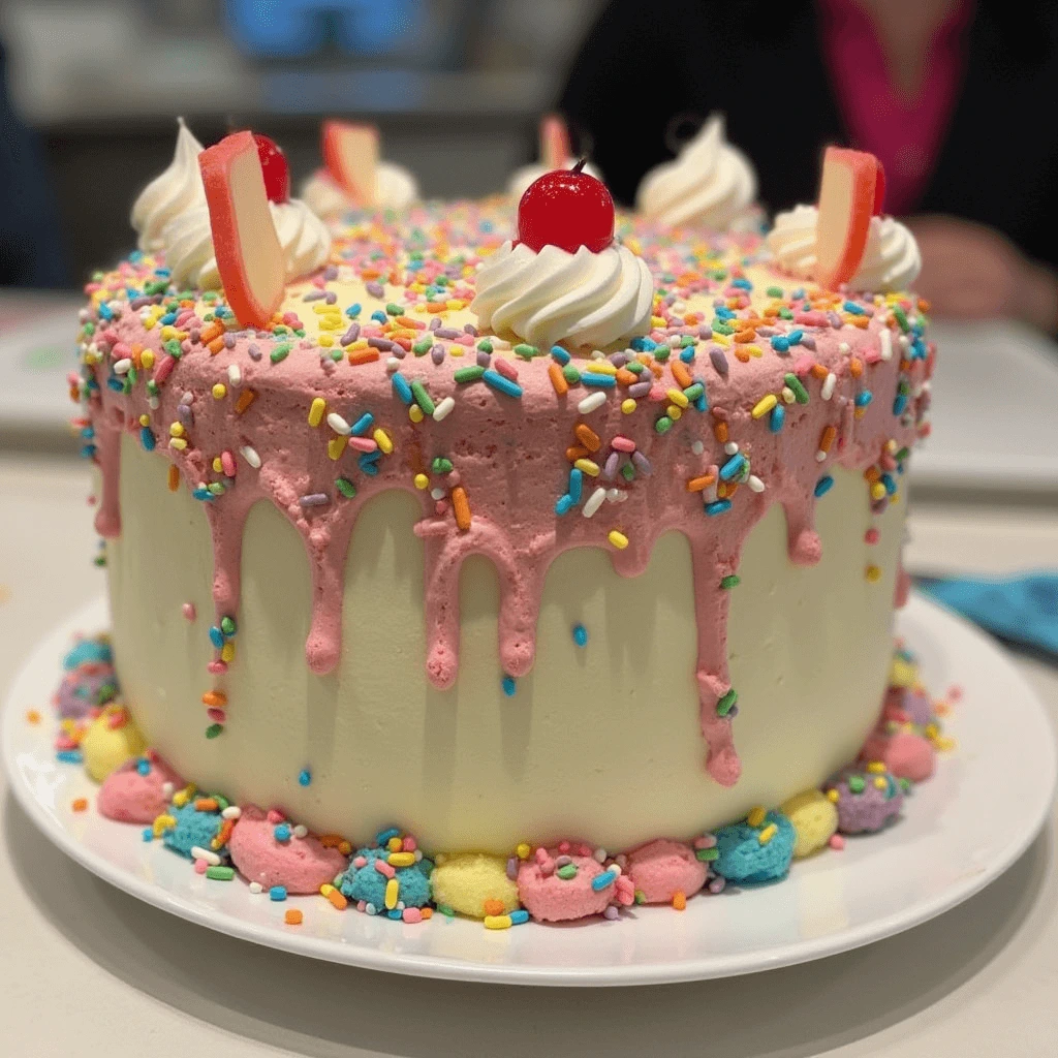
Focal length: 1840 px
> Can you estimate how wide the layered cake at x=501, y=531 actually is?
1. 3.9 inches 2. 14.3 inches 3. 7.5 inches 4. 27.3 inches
3
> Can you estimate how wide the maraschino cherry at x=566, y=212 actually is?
0.9 inches
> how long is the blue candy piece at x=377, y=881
0.8 inches
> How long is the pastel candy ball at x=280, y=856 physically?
1.1 inches
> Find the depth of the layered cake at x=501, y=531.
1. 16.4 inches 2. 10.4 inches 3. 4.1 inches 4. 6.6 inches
1
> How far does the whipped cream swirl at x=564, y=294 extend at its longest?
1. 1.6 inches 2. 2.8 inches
1
